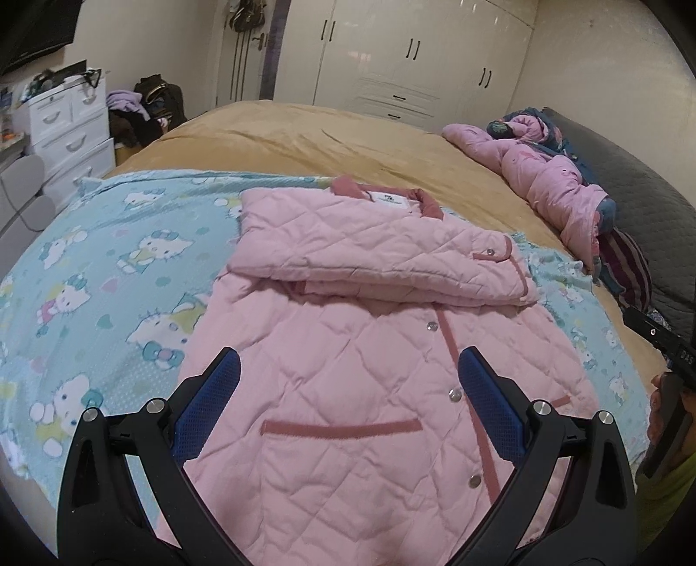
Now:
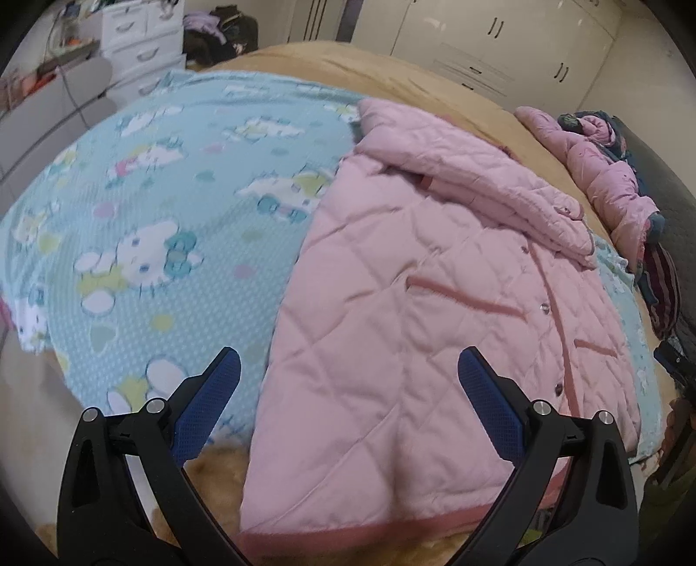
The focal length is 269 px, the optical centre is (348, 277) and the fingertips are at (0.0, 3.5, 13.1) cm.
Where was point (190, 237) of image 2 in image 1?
[98, 393]
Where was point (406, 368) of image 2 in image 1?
[264, 507]
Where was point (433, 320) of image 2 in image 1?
[287, 464]
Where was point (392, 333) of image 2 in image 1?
[246, 481]
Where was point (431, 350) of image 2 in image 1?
[288, 490]
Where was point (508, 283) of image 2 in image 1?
[398, 388]
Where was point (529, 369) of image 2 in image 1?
[422, 480]
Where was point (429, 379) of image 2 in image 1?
[287, 516]
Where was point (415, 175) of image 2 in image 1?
[287, 283]
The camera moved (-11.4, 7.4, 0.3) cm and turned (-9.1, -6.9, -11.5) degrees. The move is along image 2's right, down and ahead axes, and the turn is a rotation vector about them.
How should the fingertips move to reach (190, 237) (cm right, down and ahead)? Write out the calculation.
Match in image 1: (98, 393)
Lens distortion: too large to triangulate
Depth by eye ≈ 20.9 cm
Right of the camera ≈ -14.2 cm
Down from the camera ≈ -3.6 cm
Offset = (right, down, depth) − fingertips = (-14.2, -3.6, 20.9) − (0.0, 3.5, 13.1) = (-14.2, -7.1, 7.8) cm
Between the fingers? no
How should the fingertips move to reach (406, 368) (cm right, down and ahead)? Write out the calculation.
Match in image 1: (264, 507)
Lens distortion: too large to triangulate
Depth by eye ≈ 16.9 cm
Right of the camera ≈ 3.8 cm
Down from the camera ≈ 6.1 cm
Offset = (right, down, depth) − fingertips = (3.8, 6.1, 16.9) − (0.0, 3.5, 13.1) = (3.8, 2.6, 3.8) cm
Between the fingers? no
